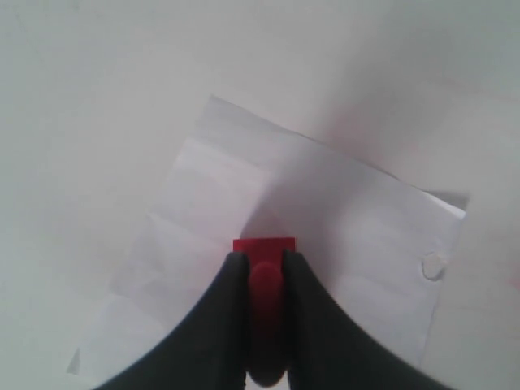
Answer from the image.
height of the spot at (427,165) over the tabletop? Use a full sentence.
The spot at (427,165) is 0.0 cm above the tabletop.

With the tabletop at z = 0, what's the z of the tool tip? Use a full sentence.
To bring its tips level with the tabletop, the hand must descend 1.8 cm.

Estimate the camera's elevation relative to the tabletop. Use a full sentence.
The camera is 14.1 cm above the tabletop.

